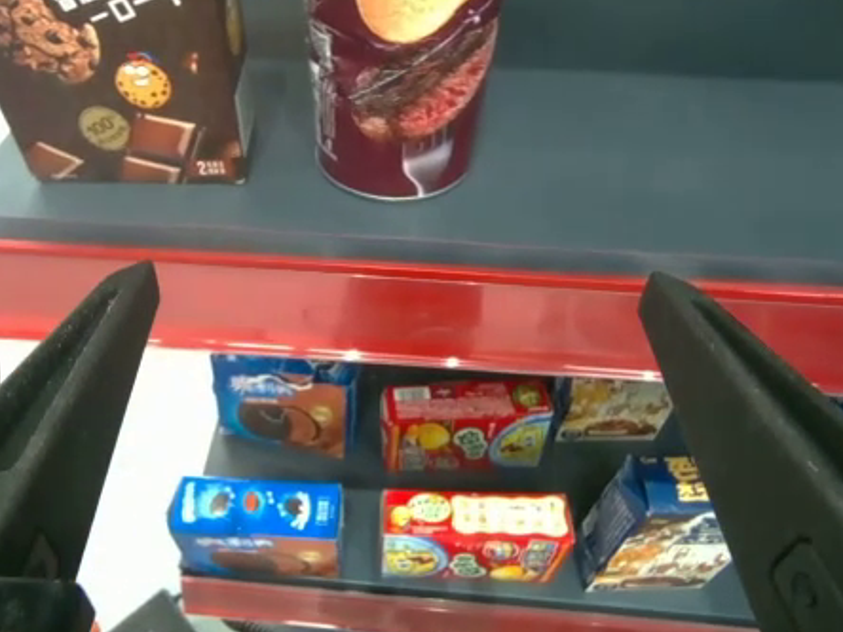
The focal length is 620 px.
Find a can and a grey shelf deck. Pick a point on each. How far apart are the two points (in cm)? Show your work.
Can: pixel (401, 29), depth ≈ 19.6 cm
Grey shelf deck: pixel (718, 137), depth ≈ 27.1 cm
Difference in the image plane ≈ 14.7 cm
Depth difference = 27.1 - 19.6 = 7.5 cm
Total distance = √(difference in the image plane² + depth difference²) = √(14.7² + 7.5²) = 16.5 cm
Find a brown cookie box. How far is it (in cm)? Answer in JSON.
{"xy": [107, 50], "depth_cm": 21.0}
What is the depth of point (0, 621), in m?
0.063
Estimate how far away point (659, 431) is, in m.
0.597
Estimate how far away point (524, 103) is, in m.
0.291
